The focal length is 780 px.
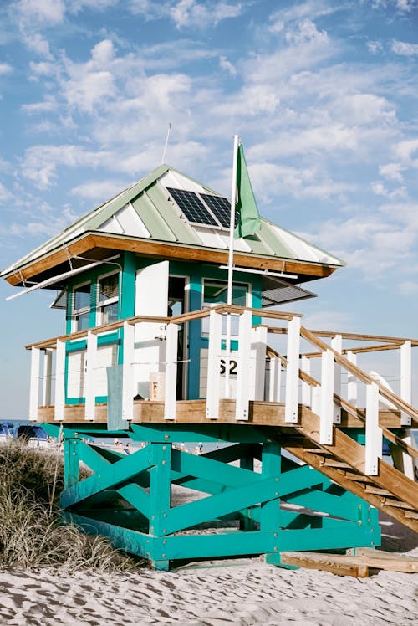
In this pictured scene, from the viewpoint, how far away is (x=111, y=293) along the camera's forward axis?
12.6m

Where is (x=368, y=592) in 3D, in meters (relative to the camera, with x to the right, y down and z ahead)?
(1.94, 3.41, 9.52)

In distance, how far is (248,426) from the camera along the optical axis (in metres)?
10.8

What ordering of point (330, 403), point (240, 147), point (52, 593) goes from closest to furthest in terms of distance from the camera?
point (52, 593) < point (330, 403) < point (240, 147)

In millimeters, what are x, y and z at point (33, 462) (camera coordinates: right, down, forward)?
(-3697, 3135, 16422)

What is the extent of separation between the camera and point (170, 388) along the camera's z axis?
995 centimetres

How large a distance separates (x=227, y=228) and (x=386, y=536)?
665cm

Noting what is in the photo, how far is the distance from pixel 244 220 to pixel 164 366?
265cm

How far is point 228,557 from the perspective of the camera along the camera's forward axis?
1163 centimetres

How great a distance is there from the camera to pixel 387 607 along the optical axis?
891 centimetres

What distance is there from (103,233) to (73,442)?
4.30 metres

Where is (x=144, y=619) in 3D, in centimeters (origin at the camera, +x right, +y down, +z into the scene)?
(-60, 285, 728)

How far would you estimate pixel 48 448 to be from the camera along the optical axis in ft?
67.5

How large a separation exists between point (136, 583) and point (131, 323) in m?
3.29

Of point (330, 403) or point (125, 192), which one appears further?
point (125, 192)

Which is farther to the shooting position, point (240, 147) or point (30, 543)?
point (240, 147)

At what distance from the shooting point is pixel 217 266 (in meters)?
12.7

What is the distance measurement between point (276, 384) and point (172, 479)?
271 cm

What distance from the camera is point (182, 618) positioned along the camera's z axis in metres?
7.51

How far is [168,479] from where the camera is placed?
1022 centimetres

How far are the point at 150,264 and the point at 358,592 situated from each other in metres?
5.63

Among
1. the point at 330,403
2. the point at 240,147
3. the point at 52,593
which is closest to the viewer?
the point at 52,593
